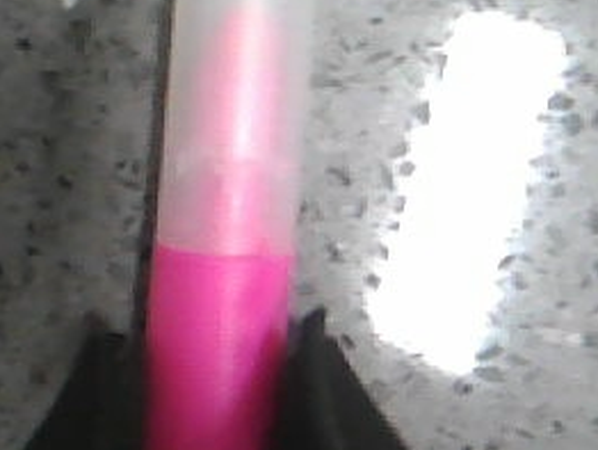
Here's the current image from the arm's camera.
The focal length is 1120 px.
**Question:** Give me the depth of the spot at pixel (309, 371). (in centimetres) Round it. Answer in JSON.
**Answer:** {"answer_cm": 11}

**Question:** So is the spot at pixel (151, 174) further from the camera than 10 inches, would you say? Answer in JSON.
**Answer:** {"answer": false}

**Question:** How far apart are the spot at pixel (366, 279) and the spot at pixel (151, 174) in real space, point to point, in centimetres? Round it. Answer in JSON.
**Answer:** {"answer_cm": 3}

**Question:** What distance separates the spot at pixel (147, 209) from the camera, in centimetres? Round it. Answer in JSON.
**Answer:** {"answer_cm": 13}

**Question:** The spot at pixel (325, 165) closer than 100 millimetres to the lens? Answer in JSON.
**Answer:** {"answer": false}

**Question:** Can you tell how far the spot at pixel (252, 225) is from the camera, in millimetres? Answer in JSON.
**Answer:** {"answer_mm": 113}

